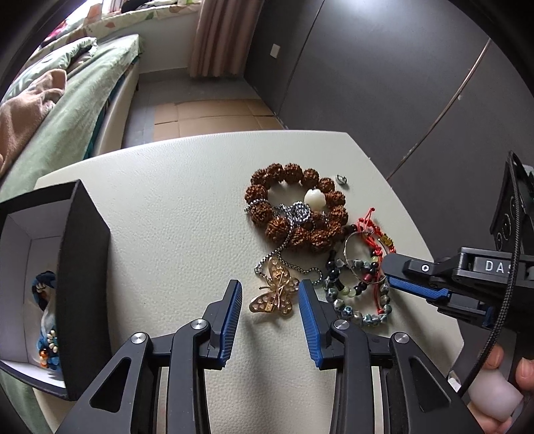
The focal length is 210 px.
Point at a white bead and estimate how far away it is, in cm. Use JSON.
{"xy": [314, 198], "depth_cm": 15.9}
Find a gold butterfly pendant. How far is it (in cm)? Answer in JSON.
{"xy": [282, 285], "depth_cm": 13.9}
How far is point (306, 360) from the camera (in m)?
0.118
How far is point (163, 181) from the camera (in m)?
0.157
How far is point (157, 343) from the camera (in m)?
0.064
